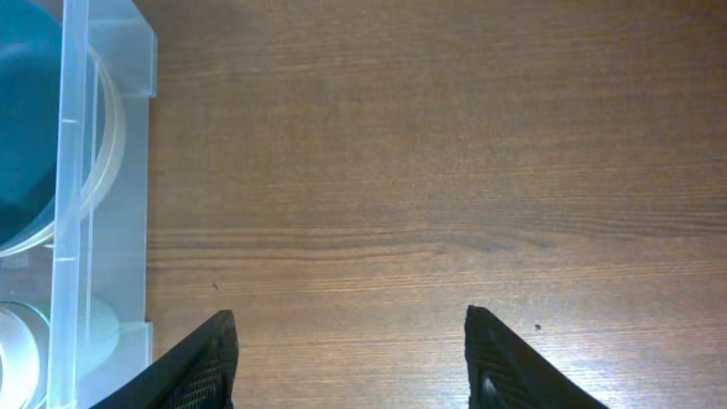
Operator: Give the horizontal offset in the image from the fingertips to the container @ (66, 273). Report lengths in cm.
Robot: 15.6 centimeters left.
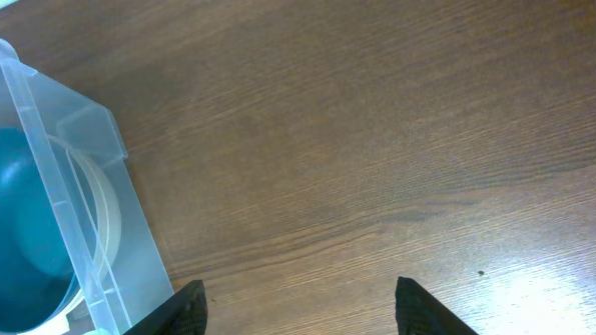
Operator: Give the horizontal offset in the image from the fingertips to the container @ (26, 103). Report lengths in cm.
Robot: 21.4 centimeters left.
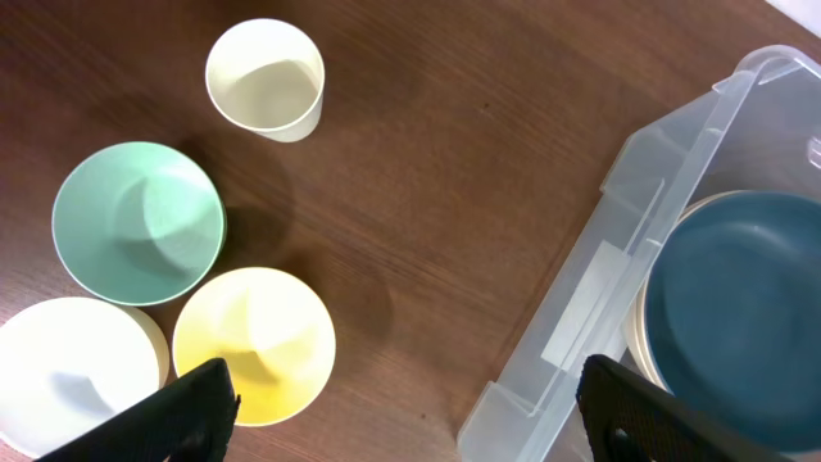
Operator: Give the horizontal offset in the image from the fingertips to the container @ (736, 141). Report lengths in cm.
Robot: 26.7 centimeters right.
